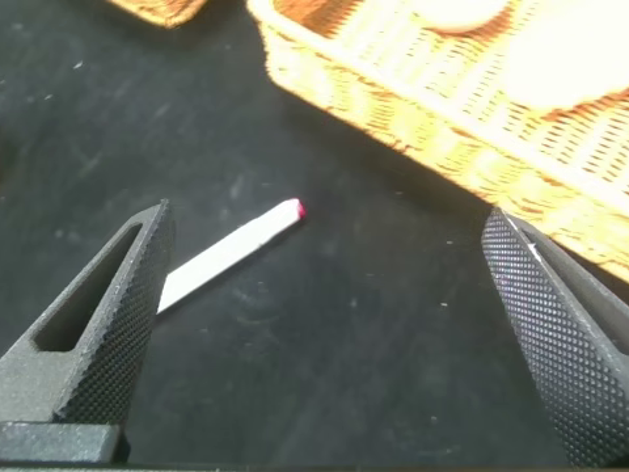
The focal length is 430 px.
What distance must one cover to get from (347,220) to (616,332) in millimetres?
215

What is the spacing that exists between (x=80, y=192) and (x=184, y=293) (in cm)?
12.4

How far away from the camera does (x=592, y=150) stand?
285 millimetres

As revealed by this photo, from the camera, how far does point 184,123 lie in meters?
0.330

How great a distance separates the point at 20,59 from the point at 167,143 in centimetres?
17.9

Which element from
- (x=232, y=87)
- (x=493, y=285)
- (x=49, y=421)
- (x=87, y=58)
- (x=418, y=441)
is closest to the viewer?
(x=49, y=421)

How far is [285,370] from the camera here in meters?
0.268

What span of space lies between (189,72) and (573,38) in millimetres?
273

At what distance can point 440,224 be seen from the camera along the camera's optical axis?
0.287 metres

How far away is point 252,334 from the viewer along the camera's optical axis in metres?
0.277

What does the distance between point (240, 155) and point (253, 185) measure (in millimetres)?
27

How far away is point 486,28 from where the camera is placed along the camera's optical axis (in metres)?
0.321

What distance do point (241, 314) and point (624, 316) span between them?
22.8cm

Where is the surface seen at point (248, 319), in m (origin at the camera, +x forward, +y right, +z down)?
(0.280, -0.044, 0.055)

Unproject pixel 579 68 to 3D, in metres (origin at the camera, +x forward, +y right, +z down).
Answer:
(0.265, 0.162, -0.102)

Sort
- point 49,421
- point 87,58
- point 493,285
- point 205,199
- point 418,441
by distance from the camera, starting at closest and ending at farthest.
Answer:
1. point 49,421
2. point 418,441
3. point 493,285
4. point 205,199
5. point 87,58

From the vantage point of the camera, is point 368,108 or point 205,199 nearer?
point 368,108

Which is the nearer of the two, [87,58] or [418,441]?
[418,441]

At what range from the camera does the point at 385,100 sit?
26.6 centimetres

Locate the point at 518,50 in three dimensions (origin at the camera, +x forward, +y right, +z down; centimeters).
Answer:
(28.0, 13.2, -12.0)

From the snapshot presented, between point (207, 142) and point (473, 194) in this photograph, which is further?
point (207, 142)

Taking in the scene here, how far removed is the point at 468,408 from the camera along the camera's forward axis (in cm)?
25.2

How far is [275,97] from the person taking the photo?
0.329 m
